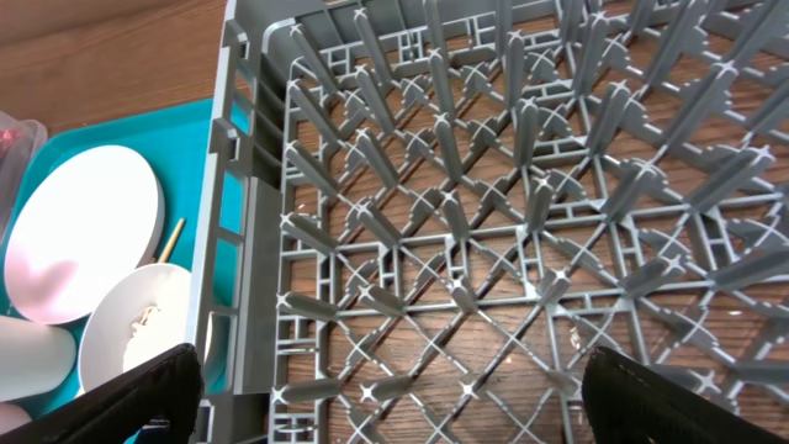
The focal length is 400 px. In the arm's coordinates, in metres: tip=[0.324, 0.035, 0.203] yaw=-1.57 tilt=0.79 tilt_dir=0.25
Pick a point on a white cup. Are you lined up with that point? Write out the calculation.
White cup: at (37, 345)
Spot straight below the gripper: (459, 362)
Gap right in the image ≈ -0.358 m
Gap up in the image ≈ 0.008 m
Image right, in the arm's axes = (cos(yaw), sin(yaw)) = (cos(-1.57), sin(-1.57)) = (0.001, -1.000)
Image up, in the arm's axes = (-sin(yaw), cos(yaw)) = (1.000, 0.001)
Move = gap right * image right + gap up * image up = -0.358 * (0.001, -1.000) + 0.008 * (1.000, 0.001) = (0.008, 0.358) m
Goal = tip + move = (0.324, 0.035) + (0.008, 0.358) = (0.332, 0.393) m
Distance to move = sqrt(0.008^2 + 0.358^2) = 0.358 m
Lined up (within 0.02 m)? 0.358 >= 0.02, so no
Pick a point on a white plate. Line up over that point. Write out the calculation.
White plate: at (86, 233)
Spot straight below the gripper: (459, 362)
Gap right in the image ≈ -0.378 m
Gap up in the image ≈ 0.120 m
Image right, in the arm's axes = (cos(yaw), sin(yaw)) = (cos(-1.57), sin(-1.57)) = (0.001, -1.000)
Image up, in the arm's axes = (-sin(yaw), cos(yaw)) = (1.000, 0.001)
Move = gap right * image right + gap up * image up = -0.378 * (0.001, -1.000) + 0.120 * (1.000, 0.001) = (0.120, 0.378) m
Goal = tip + move = (0.324, 0.035) + (0.120, 0.378) = (0.444, 0.413) m
Distance to move = sqrt(0.120^2 + 0.378^2) = 0.397 m
Lined up before the move (within 0.02 m)? 0.397 >= 0.02, so no
